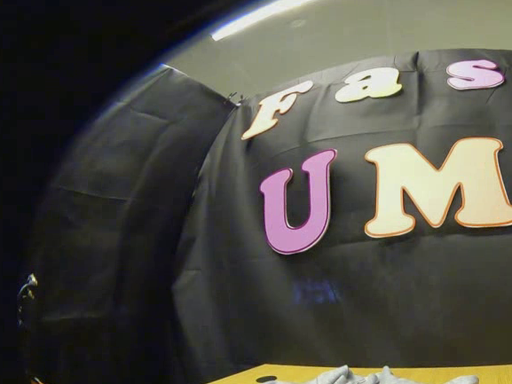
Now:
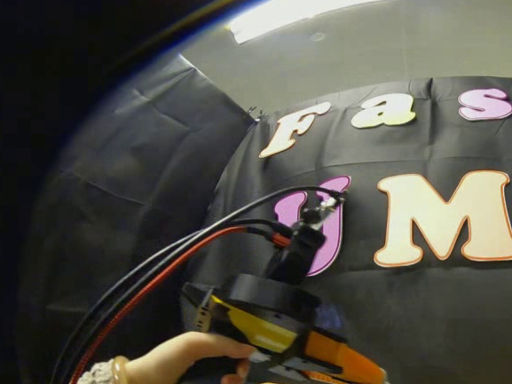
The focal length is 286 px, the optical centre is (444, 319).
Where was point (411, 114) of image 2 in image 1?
[397, 86]
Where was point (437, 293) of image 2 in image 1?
[432, 262]
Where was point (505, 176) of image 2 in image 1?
[498, 143]
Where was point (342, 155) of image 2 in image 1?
[327, 130]
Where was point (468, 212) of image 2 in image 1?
[460, 179]
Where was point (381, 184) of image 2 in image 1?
[368, 154]
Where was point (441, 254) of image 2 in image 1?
[434, 222]
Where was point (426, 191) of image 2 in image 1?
[416, 159]
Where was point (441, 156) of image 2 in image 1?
[430, 125]
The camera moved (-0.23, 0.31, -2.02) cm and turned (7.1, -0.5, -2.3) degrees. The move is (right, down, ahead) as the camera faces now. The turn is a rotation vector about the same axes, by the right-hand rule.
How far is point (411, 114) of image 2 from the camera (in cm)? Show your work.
In image 1: (397, 86)
Lens distortion: too large to triangulate
Depth by eye ≈ 71.0 cm
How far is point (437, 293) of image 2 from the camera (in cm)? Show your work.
In image 1: (432, 262)
Lens distortion: too large to triangulate
Depth by eye ≈ 67.5 cm
